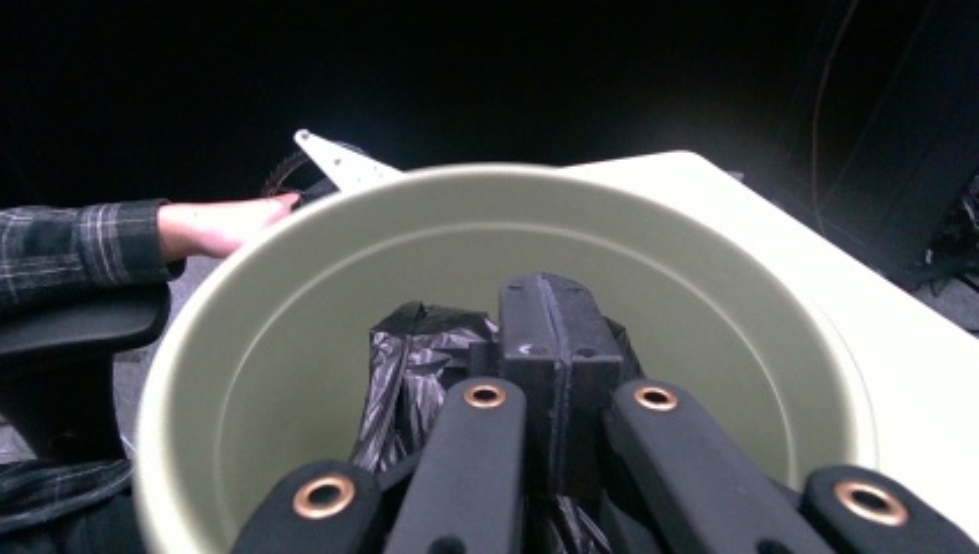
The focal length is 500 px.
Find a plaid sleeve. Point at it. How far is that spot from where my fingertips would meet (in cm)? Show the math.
Where the fingertips would meet: pixel (528, 306), depth ~ 11.2 cm
Plaid sleeve: pixel (72, 250), depth ~ 39.3 cm
Forward = object depth - fingertip depth = 39.3 - 11.2 = 28.1 cm
Right of the fingertips ~ -33.7 cm
Down from the fingertips ~ -2.7 cm
Distance = sqrt(forward**2 + right**2 + down**2) = sqrt(28.1**2 + (-33.7)**2 + (-2.7)**2) = 44.0 cm
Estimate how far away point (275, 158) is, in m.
1.21
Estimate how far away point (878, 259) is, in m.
1.49
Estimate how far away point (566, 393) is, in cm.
7.8
